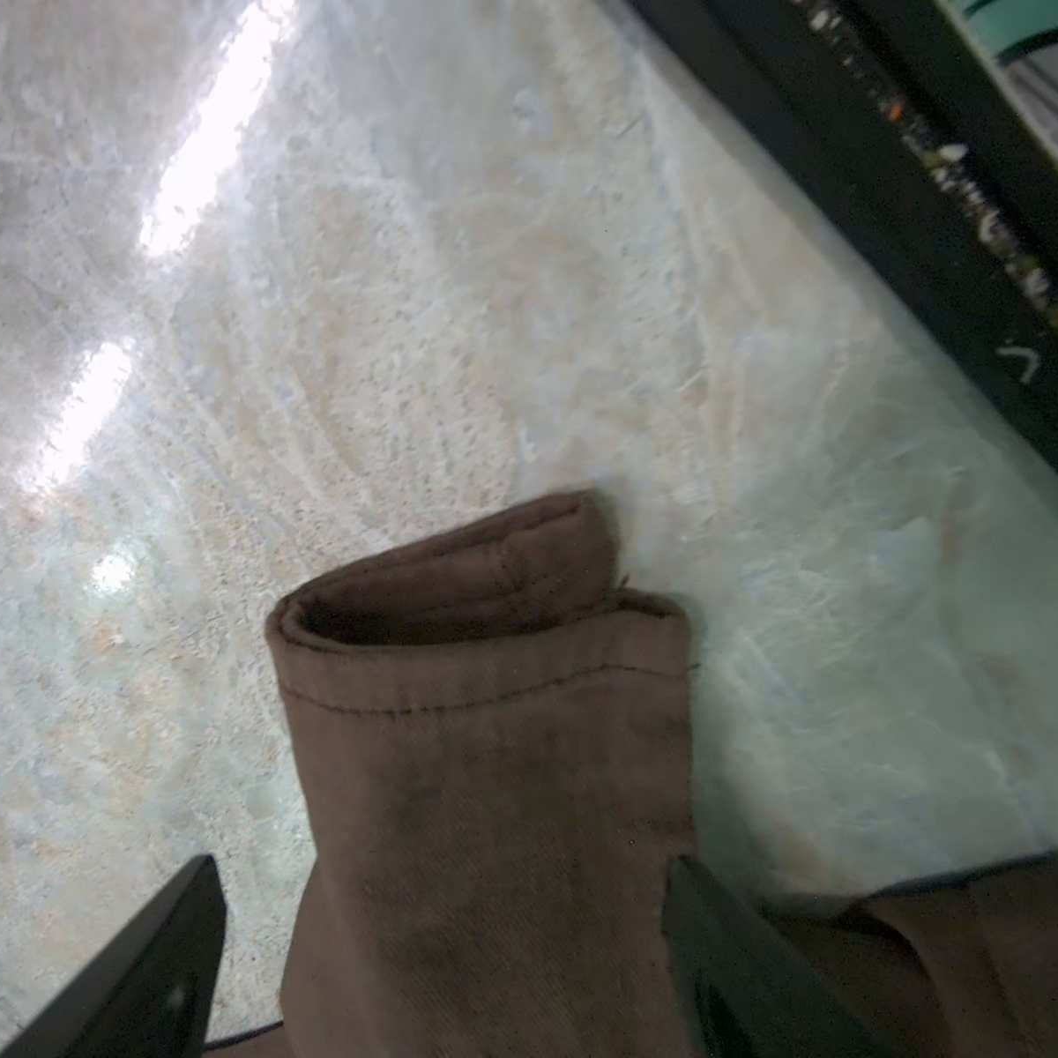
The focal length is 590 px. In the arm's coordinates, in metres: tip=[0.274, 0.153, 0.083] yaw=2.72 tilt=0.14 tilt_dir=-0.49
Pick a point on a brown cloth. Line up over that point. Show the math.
Brown cloth: pixel (486, 681)
Going straight down, the gripper lands at: (461, 716)
Error right in the picture: about 0.005 m
Error up in the picture: about 0.007 m
Picture right, in the arm's axes = (cos(yaw), sin(yaw)) = (cos(2.72), sin(2.72)) = (-0.912, 0.409)
Picture up, in the arm's axes = (-sin(yaw), cos(yaw)) = (-0.409, -0.912)
Move = error right * picture right + error up * picture up = 0.005 * (-0.912, 0.409) + 0.007 * (-0.409, -0.912) = (-0.007, -0.004) m
Target = tip + move = (0.274, 0.153) + (-0.007, -0.004) = (0.267, 0.149) m
Distance to move = sqrt((-0.007)^2 + (-0.004)^2) = 0.008 m
Lined up before the move (within 0.02 m)? 0.008 < 0.02, so yes
